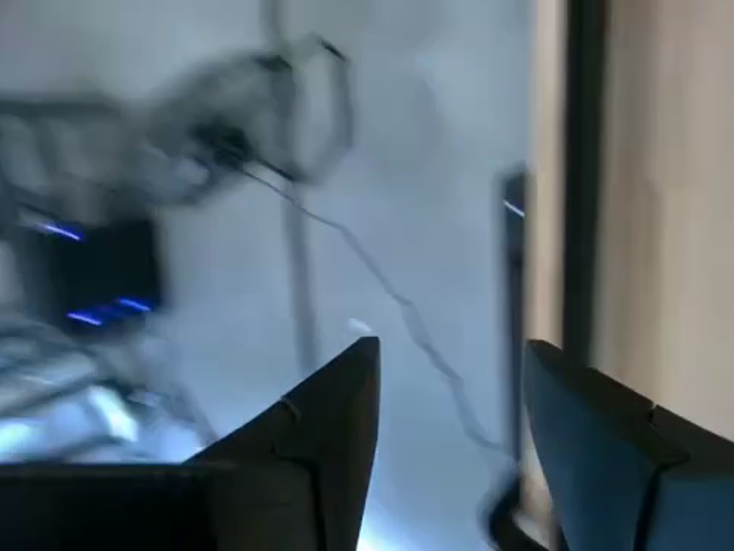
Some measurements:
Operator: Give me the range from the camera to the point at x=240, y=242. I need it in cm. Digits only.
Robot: 214.1
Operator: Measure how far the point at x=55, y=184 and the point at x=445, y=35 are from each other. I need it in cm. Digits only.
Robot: 202.1
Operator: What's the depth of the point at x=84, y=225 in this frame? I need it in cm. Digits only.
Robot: 225.7
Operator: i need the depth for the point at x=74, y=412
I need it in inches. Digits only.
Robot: 120.2
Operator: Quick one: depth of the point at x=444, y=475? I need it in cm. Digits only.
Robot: 164.9
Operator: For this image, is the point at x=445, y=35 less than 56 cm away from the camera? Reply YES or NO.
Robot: NO.
